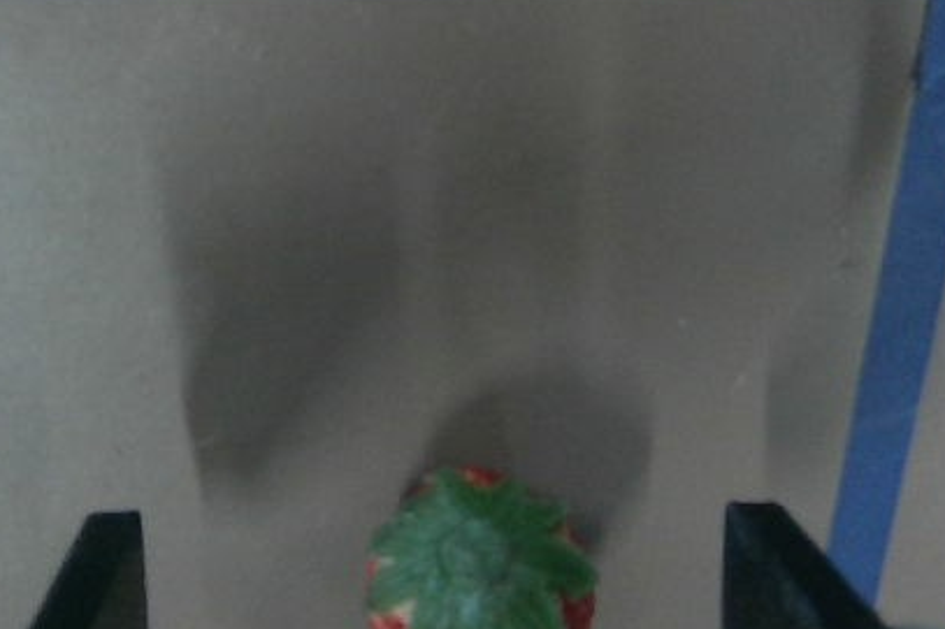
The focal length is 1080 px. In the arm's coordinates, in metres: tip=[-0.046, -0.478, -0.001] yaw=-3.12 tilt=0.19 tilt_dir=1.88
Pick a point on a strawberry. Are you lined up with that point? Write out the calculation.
Strawberry: at (479, 572)
Where the gripper would land: (428, 544)
Error right in the picture ≈ 0.005 m
Error up in the picture ≈ 0.005 m (measured parallel to the ground, though from here the point appears below the landing spot)
Picture right, in the arm's axes = (cos(yaw), sin(yaw)) = (cos(-3.12), sin(-3.12)) = (-1.000, -0.022)
Picture up, in the arm's axes = (-sin(yaw), cos(yaw)) = (0.022, -1.000)
Move = error right · picture right + error up · picture up = 0.005 · (-1.000, -0.022) + 0.005 · (0.022, -1.000) = (-0.005, -0.005) m
New position = tip + move = (-0.046, -0.478) + (-0.005, -0.005) = (-0.051, -0.483) m
Length of the move = √((-0.005)² + (-0.005)²) = 0.007 m
Lined up (within 0.02 m)? 0.007 < 0.02, so yes
